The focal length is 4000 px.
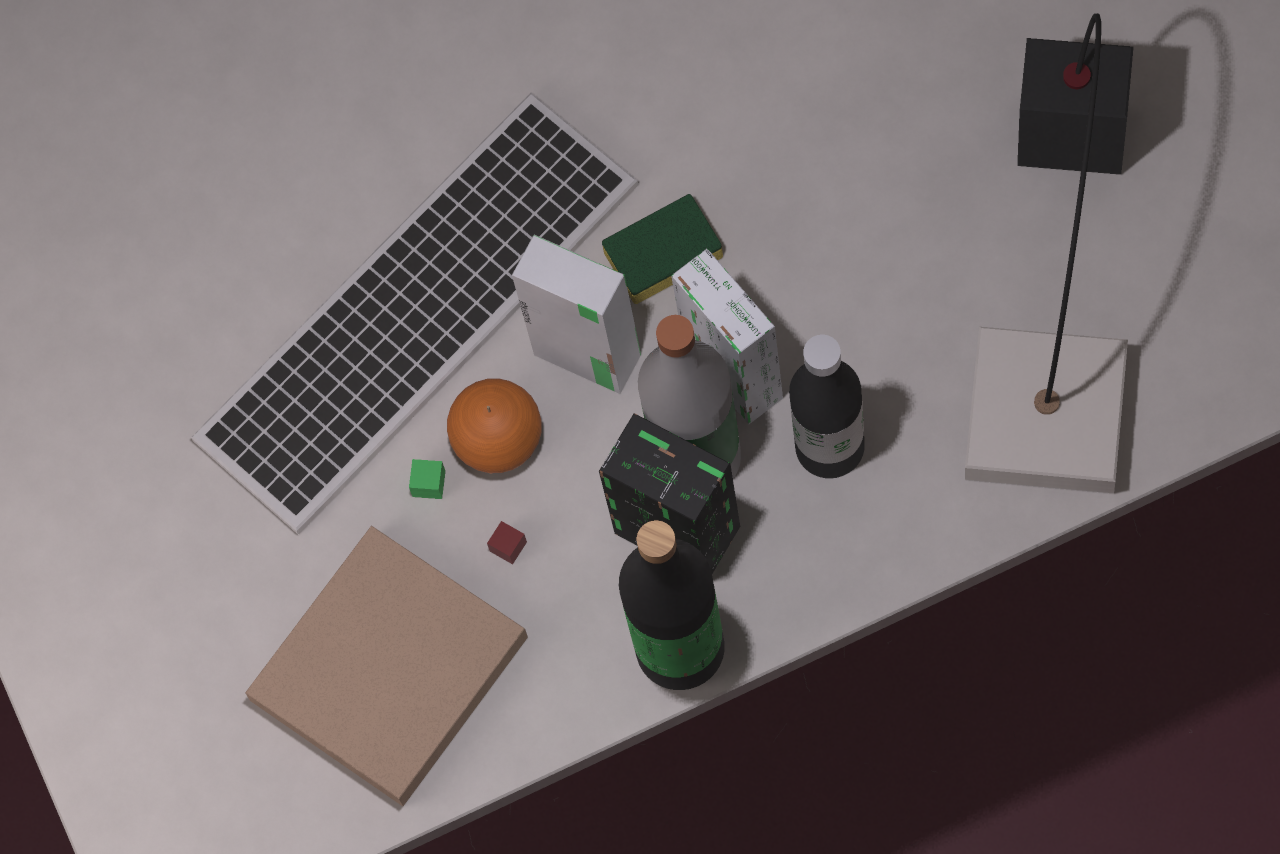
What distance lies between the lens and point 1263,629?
13.145 ft

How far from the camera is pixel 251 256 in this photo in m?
3.550

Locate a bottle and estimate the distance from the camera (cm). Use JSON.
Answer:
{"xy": [690, 391], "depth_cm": 324.2}

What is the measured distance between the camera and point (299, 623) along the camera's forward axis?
11.168 feet

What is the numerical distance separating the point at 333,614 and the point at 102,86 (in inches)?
22.05

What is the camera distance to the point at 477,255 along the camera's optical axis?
3517 millimetres

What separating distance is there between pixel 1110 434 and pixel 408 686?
632mm

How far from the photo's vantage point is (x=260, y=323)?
3.528 metres

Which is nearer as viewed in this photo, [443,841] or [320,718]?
[320,718]

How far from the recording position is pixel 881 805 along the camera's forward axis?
3975 millimetres

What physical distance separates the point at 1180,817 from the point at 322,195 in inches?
42.46

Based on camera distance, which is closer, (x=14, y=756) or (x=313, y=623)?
(x=313, y=623)

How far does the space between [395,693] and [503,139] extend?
0.518 m

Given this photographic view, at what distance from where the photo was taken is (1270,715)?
13.047ft

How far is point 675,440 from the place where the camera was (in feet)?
10.776

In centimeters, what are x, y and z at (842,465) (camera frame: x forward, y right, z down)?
(341.6, 17.3, 3.3)

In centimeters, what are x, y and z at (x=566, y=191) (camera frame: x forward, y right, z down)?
(353.1, -6.5, -20.8)
